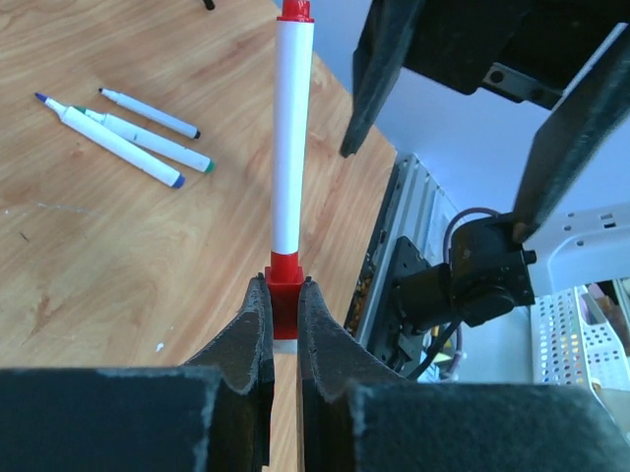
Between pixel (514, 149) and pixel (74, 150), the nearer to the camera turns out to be pixel (74, 150).
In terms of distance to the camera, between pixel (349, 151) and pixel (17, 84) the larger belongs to pixel (17, 84).
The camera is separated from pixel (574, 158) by 14.6 centimeters.
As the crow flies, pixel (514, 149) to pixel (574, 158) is 57.4 centimeters.
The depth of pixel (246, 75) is 46.0 centimeters.
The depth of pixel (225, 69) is 43.6 centimeters.
